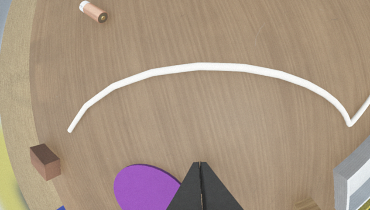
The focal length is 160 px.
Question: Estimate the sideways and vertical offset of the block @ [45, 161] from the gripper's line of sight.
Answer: About 20.9 cm left and 3.3 cm down.

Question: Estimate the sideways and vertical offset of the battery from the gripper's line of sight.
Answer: About 11.2 cm left and 14.1 cm up.

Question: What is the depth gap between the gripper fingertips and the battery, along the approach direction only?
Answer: 5.9 cm along the approach axis.

